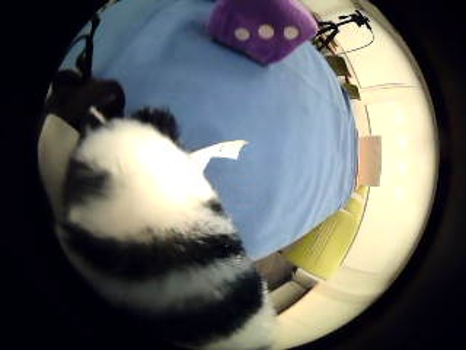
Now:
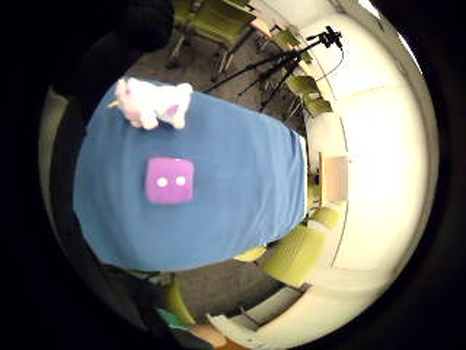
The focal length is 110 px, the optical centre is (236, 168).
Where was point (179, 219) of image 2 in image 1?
[265, 95]
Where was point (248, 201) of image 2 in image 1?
[333, 129]
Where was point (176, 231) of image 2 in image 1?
[257, 118]
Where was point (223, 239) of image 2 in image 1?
[317, 177]
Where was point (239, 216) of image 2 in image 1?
[329, 144]
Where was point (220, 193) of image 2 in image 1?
[311, 95]
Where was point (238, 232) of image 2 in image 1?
[328, 171]
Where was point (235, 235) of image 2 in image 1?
[326, 175]
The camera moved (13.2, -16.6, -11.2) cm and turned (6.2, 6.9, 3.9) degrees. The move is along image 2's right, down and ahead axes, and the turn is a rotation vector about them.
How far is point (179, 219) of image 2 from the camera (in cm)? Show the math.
Same point in image 1: (265, 95)
Lens distortion: too large to triangulate
Depth by eye ≈ 20.5 cm
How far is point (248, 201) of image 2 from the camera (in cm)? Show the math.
Same point in image 1: (333, 129)
Lens distortion: too large to triangulate
Depth by eye ≈ 30.5 cm
